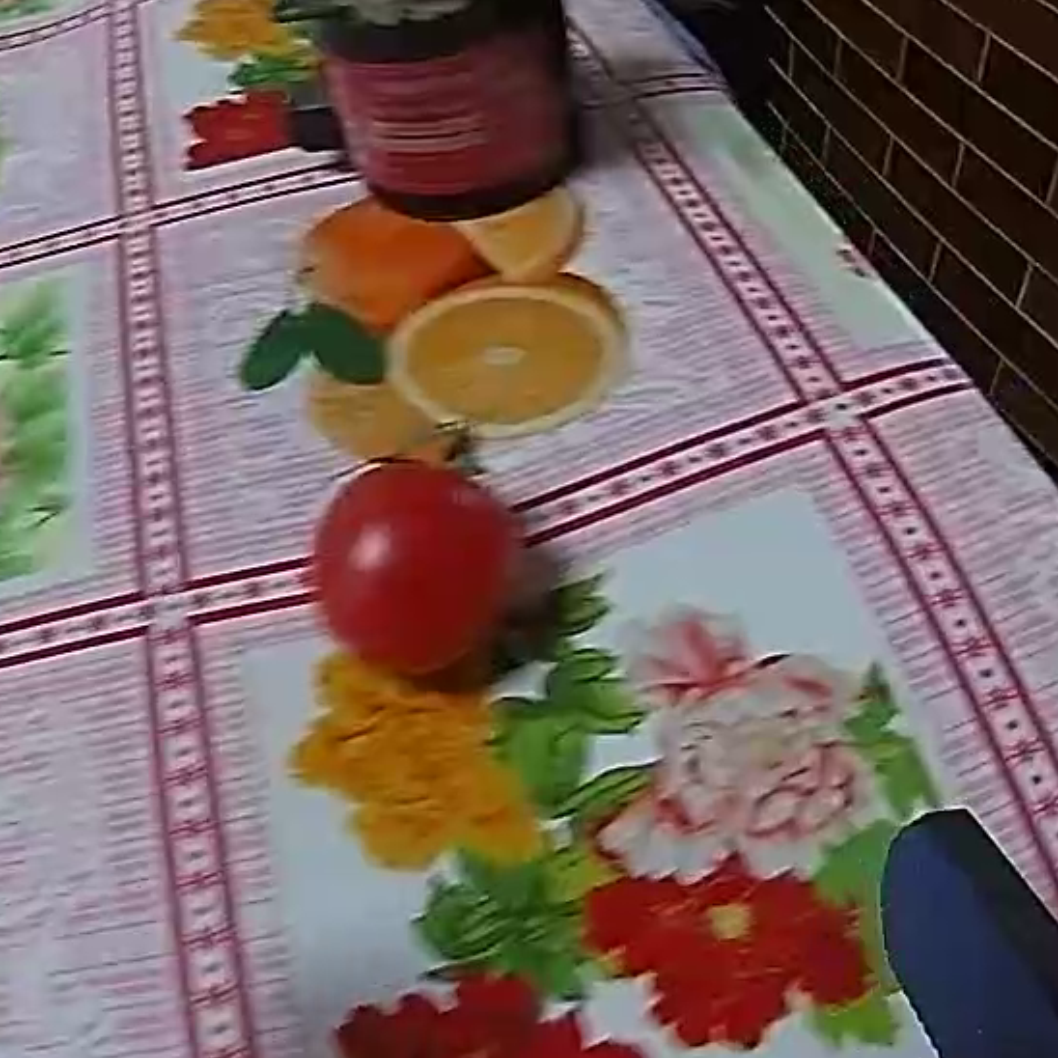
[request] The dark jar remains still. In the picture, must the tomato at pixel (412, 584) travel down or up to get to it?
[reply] Up.
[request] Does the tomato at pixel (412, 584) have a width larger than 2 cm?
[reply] Yes.
